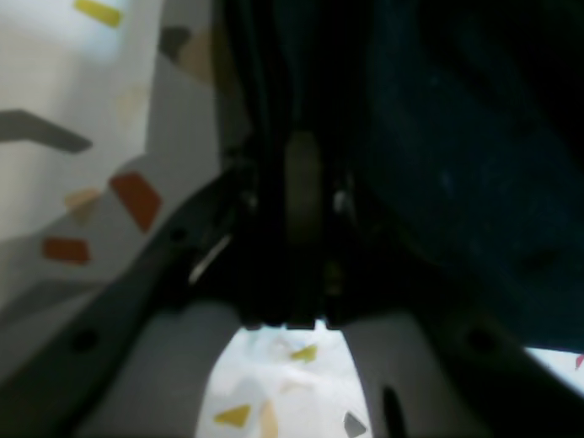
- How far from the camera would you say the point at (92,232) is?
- The distance between the camera and the point at (92,232) comes out to 10.1 centimetres.
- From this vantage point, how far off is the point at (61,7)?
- The point at (61,7) lies at roughly 9.1 centimetres from the camera.
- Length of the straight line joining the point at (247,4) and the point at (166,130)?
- The direct distance between the point at (247,4) and the point at (166,130) works out to 3.5 centimetres.
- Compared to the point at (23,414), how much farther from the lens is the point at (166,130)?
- The point at (166,130) sits deeper in the scene than the point at (23,414), by 5.1 centimetres.
